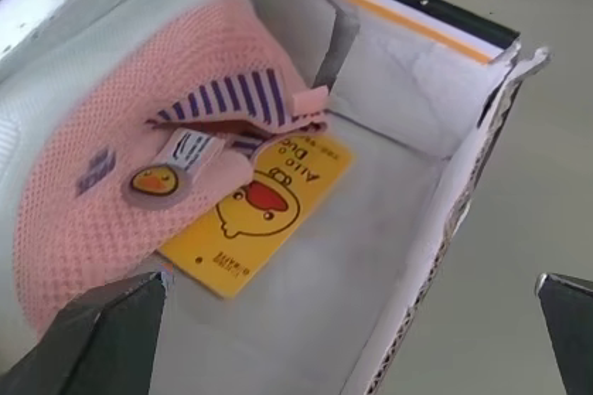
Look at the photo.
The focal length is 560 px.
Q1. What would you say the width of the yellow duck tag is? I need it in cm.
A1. about 3 cm

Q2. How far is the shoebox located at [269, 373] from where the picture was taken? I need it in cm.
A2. about 20 cm

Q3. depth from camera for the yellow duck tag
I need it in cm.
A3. about 20 cm

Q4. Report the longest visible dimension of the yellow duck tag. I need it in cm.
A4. about 8 cm

